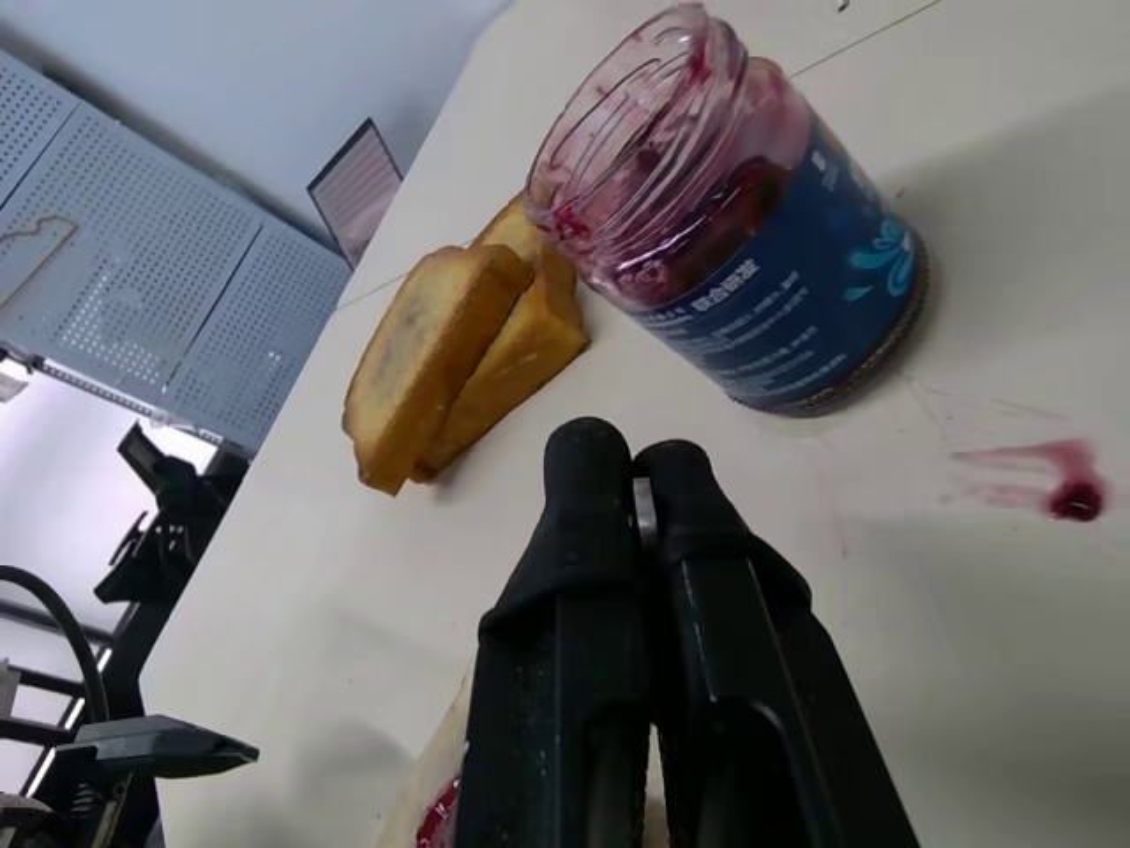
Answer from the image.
[request] How much jaw opening does the jam jar near x=693, y=184 require? (Unit: cm) Digits only.
[reply] 5.2
[request] What's the span of the jam jar near x=693, y=184 along its longest direction? (Unit: cm) Digits only.
[reply] 9.1
[request] I'd like the distance from the camera to the bread slice near x=449, y=310. (Unit: cm) Digits only.
[reply] 29.2
[request] Please report the distance between the lens and the jam jar near x=693, y=184. (Unit: cm) Digits only.
[reply] 12.4
